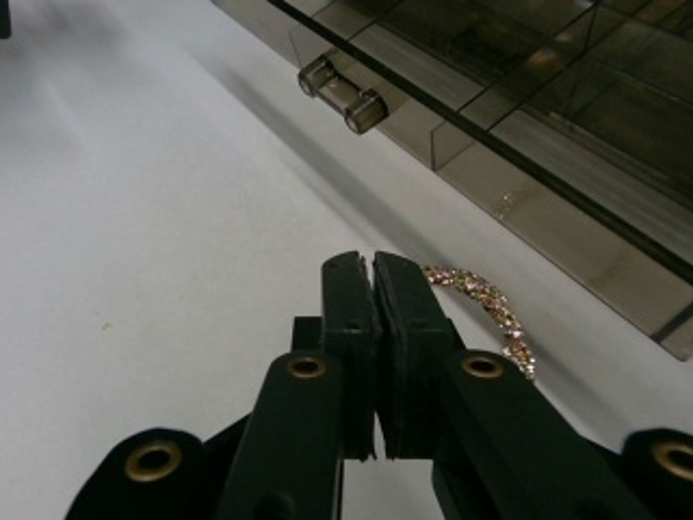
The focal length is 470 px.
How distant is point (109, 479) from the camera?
52 millimetres

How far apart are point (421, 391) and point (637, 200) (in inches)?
5.32

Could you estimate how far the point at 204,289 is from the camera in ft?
0.57

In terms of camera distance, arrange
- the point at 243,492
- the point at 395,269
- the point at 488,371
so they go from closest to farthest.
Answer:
the point at 243,492
the point at 488,371
the point at 395,269

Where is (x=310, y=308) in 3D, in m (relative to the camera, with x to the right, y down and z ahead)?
(-0.013, 0.017, 0.165)

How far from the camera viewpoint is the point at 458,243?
170 millimetres

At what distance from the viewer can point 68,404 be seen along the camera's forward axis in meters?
0.16

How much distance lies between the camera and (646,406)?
13.4 cm

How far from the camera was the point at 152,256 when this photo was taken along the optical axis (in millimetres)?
187

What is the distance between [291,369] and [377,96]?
0.10 meters

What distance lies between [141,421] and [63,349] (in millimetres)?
46

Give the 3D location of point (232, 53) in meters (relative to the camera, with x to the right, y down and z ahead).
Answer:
(-0.061, -0.112, 0.251)

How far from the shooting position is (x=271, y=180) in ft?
0.65

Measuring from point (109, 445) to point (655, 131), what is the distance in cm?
21.4

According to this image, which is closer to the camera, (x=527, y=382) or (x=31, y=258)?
(x=527, y=382)

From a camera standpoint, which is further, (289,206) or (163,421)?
(289,206)

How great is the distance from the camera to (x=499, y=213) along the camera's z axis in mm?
129
